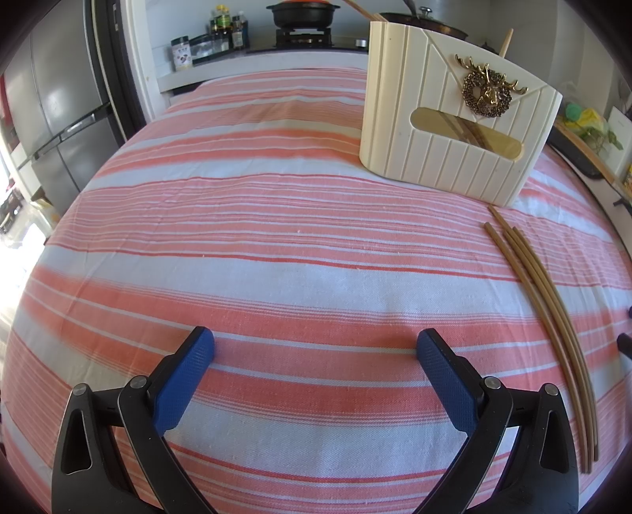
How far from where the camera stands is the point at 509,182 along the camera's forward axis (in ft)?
0.488

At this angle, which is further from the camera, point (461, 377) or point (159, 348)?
point (159, 348)

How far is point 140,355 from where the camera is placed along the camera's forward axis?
100 millimetres

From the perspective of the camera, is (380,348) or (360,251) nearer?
(380,348)

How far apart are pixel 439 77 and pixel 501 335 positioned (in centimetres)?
16.2

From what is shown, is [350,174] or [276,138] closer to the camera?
[350,174]

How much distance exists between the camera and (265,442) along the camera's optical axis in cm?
8.1

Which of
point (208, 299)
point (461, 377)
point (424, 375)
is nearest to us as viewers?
point (461, 377)

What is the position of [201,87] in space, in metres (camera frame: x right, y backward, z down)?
(-0.272, -0.434, -0.422)

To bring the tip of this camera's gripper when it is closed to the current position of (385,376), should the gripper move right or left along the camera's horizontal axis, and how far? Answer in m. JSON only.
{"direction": "right", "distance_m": 0.033}

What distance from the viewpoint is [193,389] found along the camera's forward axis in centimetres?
8.1

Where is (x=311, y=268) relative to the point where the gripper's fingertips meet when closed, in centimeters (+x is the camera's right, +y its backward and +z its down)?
(-0.1, -0.3, -3.1)

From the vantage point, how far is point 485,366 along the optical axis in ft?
0.315

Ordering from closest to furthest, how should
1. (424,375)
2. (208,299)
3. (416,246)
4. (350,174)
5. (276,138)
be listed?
(424,375)
(208,299)
(416,246)
(350,174)
(276,138)

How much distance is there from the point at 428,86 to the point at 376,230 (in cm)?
10.6

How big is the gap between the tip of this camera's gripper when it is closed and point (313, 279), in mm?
25

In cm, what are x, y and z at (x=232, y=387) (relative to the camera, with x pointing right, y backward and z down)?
(-3.7, -9.6, 5.7)

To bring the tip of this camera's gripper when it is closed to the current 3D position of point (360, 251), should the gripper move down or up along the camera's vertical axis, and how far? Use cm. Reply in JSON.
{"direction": "up", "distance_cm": 4.1}

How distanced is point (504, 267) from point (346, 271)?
0.377 ft

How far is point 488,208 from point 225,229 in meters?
0.208

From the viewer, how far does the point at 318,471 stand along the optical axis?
2.91 inches

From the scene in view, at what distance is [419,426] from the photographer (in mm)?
83

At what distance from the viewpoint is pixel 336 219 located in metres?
0.154

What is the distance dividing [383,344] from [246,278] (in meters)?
0.078

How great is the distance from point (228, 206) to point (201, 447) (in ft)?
0.490

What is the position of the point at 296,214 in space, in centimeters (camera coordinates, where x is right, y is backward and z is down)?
(-1.1, -15.7, -3.1)

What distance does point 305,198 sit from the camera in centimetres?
16.7
